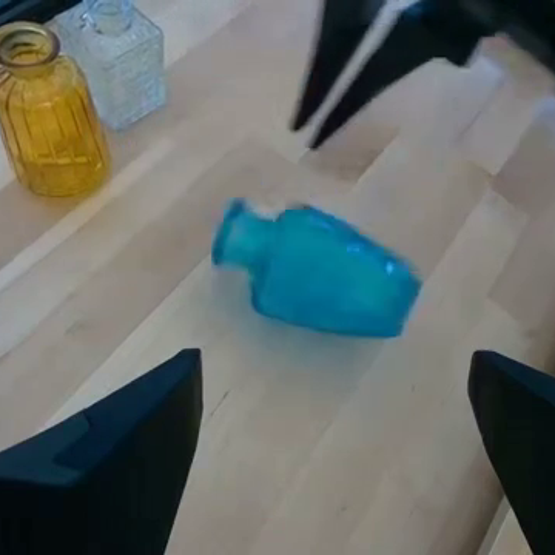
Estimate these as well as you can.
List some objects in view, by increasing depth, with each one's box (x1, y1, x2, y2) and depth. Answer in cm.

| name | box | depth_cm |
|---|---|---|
| blue glass bottle | [211, 199, 421, 338] | 28.7 |
| clear glass bottle | [54, 0, 166, 131] | 33.5 |

